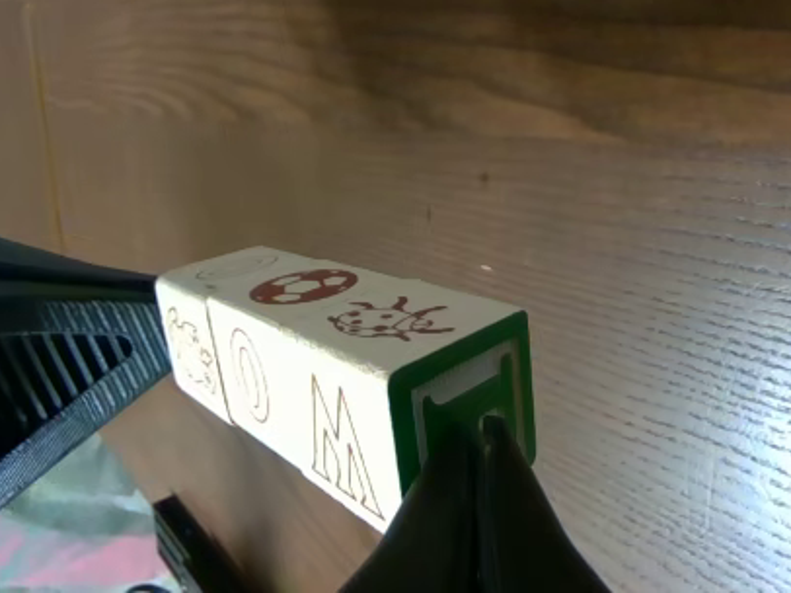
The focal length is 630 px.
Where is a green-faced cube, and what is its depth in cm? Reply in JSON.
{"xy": [359, 359], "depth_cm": 9.5}
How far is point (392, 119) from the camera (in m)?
0.277
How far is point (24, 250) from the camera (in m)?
0.177
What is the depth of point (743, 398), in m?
0.179
